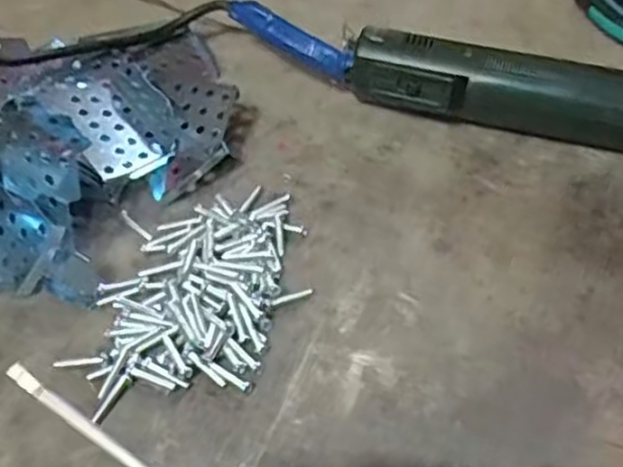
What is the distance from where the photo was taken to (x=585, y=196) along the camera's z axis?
364mm

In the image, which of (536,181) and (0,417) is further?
(536,181)

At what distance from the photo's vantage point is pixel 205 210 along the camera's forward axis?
35.7 cm

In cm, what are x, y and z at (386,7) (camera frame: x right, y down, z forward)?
(5.0, -14.6, 46.5)

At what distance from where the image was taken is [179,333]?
31.1cm

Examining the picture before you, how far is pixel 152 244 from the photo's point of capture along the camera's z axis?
346 mm

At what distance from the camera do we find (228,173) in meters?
0.382

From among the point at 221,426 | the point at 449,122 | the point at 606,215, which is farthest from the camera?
the point at 449,122

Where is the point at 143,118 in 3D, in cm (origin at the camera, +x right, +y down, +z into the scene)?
(-8.7, -5.9, 38.3)

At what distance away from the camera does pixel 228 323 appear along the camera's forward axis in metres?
0.312

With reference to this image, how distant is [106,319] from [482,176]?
0.202m

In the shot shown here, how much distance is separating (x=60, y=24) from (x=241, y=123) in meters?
0.144

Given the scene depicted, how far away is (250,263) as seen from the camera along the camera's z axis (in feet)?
1.086

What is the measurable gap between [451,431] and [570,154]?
182 millimetres

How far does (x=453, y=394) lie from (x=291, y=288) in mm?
90

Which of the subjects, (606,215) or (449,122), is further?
(449,122)

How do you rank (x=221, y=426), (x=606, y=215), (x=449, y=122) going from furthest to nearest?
(x=449, y=122) → (x=606, y=215) → (x=221, y=426)

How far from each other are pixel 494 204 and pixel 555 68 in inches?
3.30

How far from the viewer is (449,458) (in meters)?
0.277

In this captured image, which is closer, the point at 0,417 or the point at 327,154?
the point at 0,417

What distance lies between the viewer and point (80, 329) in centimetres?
32.0

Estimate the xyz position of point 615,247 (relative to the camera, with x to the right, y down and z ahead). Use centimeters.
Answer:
(15.2, 0.7, 34.1)

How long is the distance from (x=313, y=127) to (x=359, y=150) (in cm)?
3.1
